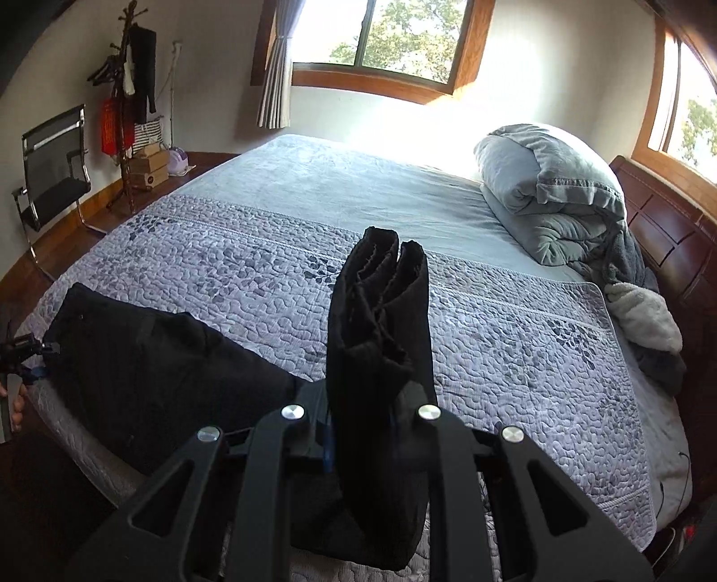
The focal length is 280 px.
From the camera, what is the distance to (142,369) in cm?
27.9

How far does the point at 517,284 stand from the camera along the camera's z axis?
66.4 centimetres

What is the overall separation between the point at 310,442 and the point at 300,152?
4.479 feet

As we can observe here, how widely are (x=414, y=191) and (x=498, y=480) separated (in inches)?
44.18

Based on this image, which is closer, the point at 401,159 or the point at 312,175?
the point at 312,175

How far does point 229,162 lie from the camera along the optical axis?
102.7 centimetres

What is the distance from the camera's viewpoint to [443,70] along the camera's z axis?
1.46 meters

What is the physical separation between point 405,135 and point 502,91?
2.777ft

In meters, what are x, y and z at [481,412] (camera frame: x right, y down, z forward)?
(0.192, 0.188, 0.375)

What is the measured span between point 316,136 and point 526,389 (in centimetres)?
209.7

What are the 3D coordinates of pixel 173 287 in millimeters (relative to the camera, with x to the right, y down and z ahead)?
(-369, -12, 456)

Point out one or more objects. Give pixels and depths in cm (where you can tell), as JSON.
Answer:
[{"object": "folded grey comforter", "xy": [551, 197], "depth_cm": 71.9}, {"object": "chair", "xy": [54, 179]}, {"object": "wooden headboard", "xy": [663, 242]}, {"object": "pants", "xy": [381, 323]}, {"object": "grey quilt", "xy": [516, 340], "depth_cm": 50.9}]

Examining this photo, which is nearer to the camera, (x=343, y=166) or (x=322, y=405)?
(x=322, y=405)

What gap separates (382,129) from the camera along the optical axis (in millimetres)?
1739

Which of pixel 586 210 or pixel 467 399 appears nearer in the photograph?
pixel 467 399

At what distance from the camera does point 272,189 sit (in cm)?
87.8

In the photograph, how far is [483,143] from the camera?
116.2 centimetres

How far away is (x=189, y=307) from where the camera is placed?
431 millimetres
